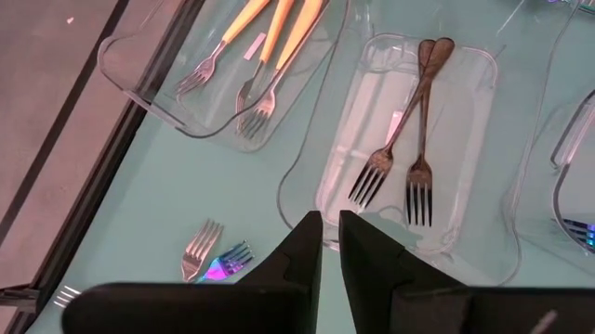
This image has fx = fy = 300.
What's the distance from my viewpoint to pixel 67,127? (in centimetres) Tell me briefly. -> Looking through the camera, pixel 67,127 is about 147.0 centimetres away.
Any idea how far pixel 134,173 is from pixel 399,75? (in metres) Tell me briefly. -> Between pixel 134,173 and pixel 399,75, the distance is 0.353 metres.
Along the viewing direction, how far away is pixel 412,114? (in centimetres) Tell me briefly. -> The camera sees pixel 412,114 at a depth of 32.9 centimetres.
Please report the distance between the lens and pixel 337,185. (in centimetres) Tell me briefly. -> The estimated depth of pixel 337,185 from the camera is 33.4 centimetres.
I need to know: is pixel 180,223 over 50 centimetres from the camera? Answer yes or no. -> No
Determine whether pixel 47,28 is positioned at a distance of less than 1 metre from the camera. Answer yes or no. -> No
